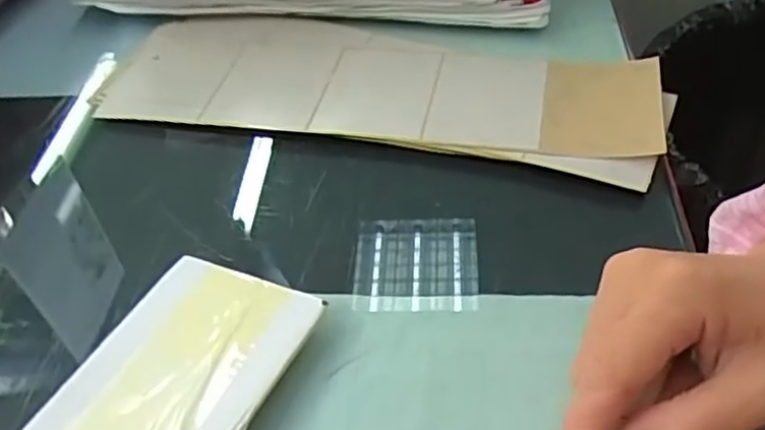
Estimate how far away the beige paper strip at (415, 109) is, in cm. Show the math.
Edge pixels: (125, 61), (666, 128)
Physical span: about 33.6 cm
Span in pixels = sqrt((666 - 125)^2 + (128 - 61)^2) = 545 px
Focal length: about 680 px
Depth = focal length * physical span / span in pixels = 680 * 33.6 / 545 = 41.9 cm
